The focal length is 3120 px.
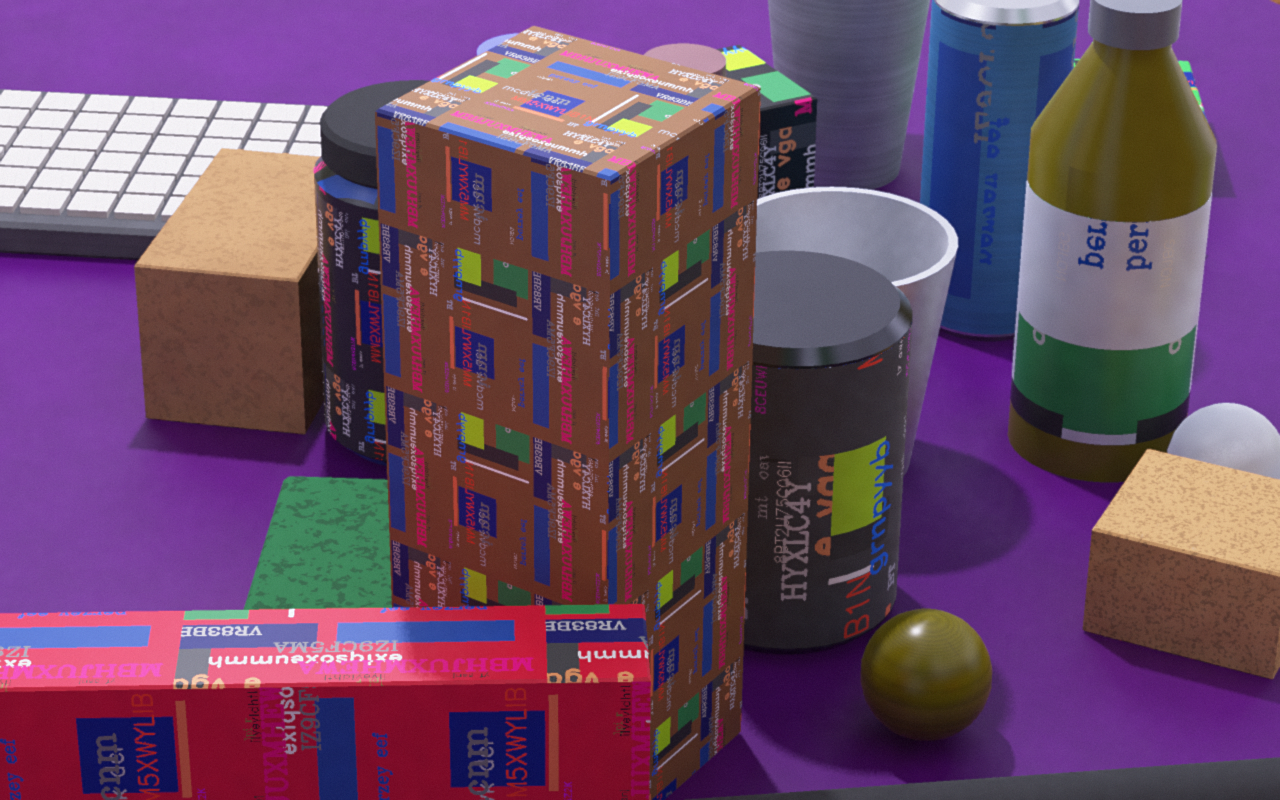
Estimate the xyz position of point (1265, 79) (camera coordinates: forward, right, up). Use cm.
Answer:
(139.6, 28.0, 14.4)

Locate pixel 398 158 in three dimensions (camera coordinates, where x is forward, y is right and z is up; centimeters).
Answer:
(83.2, -6.4, 6.4)

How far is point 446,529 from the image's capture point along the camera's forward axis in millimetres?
879

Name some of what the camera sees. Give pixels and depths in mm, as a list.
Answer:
- bottle (1112,252): 1040 mm
- box (235,299): 1084 mm

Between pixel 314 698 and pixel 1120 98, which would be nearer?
pixel 314 698

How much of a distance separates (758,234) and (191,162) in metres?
0.294

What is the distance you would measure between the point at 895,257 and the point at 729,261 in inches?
9.35

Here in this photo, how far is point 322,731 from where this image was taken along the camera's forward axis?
0.809 metres

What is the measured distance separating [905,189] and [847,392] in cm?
36.4

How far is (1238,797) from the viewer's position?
886 millimetres

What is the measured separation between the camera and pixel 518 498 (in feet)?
2.815

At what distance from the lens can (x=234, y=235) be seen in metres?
1.106

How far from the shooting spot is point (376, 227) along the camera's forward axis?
3.400 ft

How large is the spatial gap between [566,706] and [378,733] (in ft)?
0.162

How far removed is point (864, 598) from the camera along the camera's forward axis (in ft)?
3.225

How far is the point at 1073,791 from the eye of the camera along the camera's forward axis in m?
0.883

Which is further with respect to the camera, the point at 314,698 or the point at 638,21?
the point at 638,21

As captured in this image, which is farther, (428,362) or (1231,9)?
(1231,9)
